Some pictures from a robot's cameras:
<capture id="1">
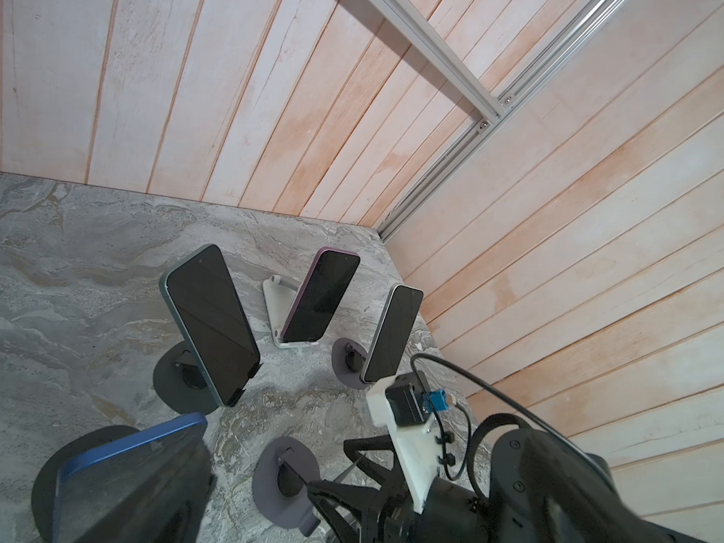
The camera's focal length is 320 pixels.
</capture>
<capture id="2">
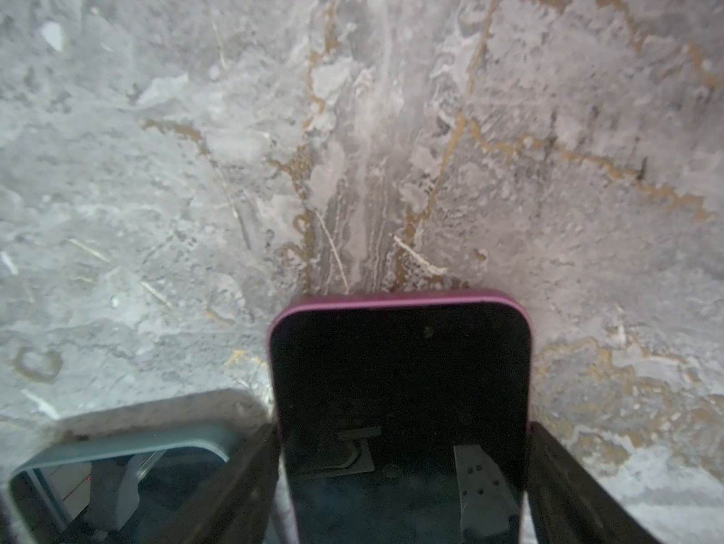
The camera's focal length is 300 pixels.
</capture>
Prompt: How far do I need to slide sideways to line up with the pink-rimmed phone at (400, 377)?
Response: I'd say 0.1 centimetres to the right.

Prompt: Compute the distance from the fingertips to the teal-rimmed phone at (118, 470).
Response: Approximately 8.2 centimetres.

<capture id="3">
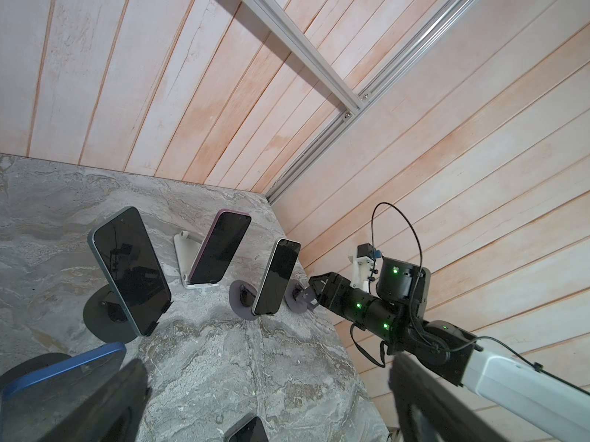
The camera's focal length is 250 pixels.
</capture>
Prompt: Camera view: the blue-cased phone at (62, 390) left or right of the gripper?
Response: Looks like left.

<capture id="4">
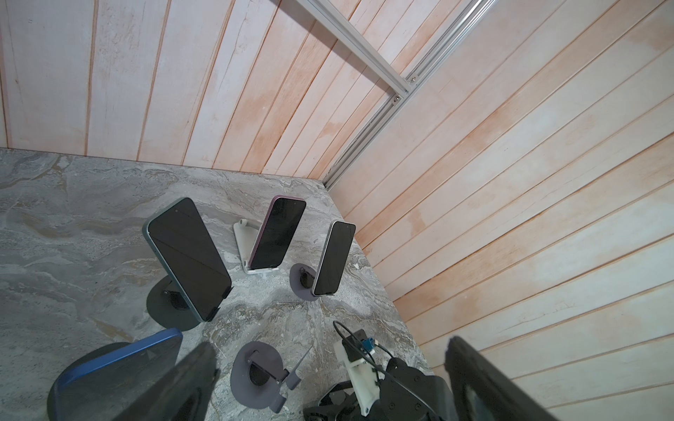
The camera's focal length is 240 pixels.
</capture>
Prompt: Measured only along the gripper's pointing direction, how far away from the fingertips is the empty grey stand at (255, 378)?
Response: About 15.8 centimetres, forward only.

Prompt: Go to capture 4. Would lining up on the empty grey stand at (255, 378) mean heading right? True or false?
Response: false

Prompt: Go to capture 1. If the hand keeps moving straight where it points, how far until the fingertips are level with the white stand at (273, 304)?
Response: Approx. 35.2 centimetres.

